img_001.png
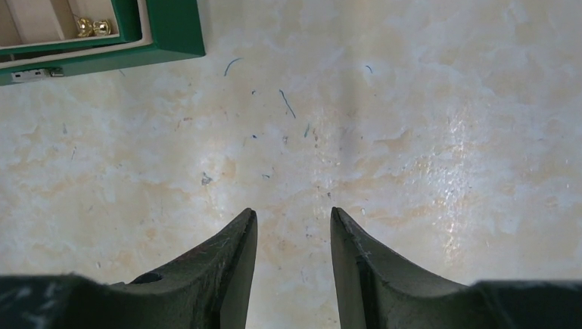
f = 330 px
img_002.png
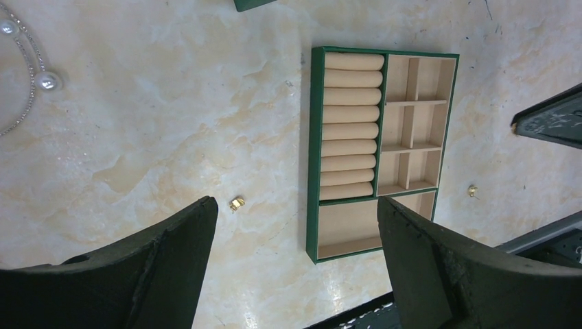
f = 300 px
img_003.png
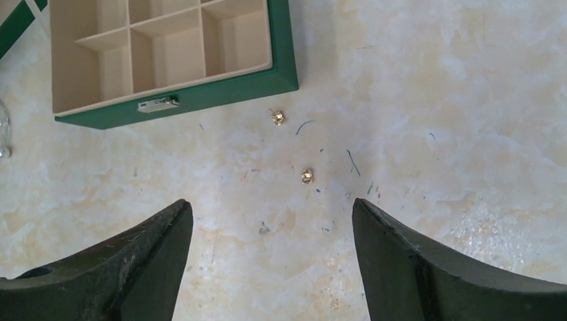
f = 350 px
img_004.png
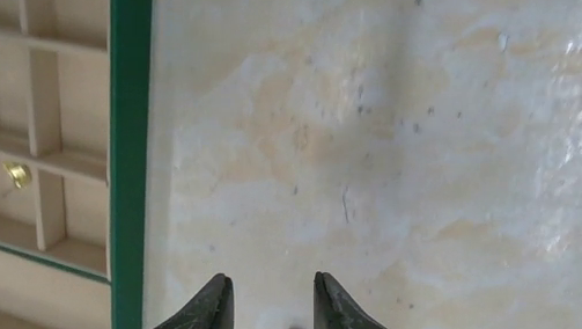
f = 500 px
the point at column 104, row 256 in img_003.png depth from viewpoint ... 0.08m
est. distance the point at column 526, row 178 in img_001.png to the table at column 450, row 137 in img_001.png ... 0.06m
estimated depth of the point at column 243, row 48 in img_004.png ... 0.20m
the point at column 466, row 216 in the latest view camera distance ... 0.19m
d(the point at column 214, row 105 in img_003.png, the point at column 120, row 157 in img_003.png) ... 0.13m
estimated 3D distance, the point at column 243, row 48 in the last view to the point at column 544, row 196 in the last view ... 0.12m
